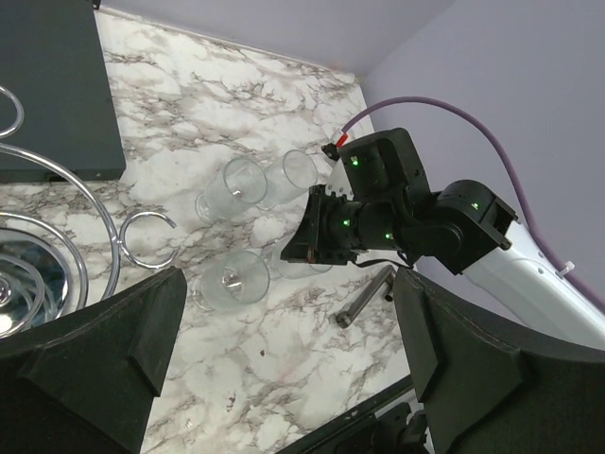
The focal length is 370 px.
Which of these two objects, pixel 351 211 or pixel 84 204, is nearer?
pixel 351 211

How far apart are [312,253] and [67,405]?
0.38 m

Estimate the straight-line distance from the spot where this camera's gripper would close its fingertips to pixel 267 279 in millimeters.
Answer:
333

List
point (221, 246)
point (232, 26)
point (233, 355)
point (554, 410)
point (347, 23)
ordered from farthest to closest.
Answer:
1. point (347, 23)
2. point (232, 26)
3. point (221, 246)
4. point (233, 355)
5. point (554, 410)

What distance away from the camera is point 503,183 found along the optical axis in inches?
29.18

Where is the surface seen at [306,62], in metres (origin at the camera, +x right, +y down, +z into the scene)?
(0.002, -0.385, 0.843)

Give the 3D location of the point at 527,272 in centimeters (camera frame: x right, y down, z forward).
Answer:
(19.7, 3.7, 32.5)

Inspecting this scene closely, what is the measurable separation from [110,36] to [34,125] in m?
0.23

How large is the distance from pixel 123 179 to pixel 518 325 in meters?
0.53

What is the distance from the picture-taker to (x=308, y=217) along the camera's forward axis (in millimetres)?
489

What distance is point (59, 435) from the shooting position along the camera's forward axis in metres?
0.08

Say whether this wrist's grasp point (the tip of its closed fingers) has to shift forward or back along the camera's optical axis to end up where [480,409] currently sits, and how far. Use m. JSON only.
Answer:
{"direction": "back", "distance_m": 0.070}

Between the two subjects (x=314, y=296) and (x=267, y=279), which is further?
(x=314, y=296)

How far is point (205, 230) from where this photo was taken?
0.57m

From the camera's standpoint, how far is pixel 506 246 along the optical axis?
12.72 inches

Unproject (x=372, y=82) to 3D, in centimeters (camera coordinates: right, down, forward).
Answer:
(17.5, -38.6, 95.9)

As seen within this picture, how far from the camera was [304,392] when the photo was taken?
0.59 m

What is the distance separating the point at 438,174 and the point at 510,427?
0.84m

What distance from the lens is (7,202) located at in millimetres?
426

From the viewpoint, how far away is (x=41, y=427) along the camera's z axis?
7.1 centimetres

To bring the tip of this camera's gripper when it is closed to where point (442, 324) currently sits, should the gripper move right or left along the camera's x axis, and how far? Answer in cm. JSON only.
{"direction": "right", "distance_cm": 4.5}

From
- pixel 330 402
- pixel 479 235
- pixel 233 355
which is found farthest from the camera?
pixel 330 402

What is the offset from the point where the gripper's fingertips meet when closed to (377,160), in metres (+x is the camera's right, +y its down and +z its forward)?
(0.077, -0.088, 0.212)

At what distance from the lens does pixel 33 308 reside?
0.40 meters

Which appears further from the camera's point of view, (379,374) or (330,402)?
(379,374)

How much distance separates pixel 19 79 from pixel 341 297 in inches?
22.55

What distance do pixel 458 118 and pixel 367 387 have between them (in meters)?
0.59
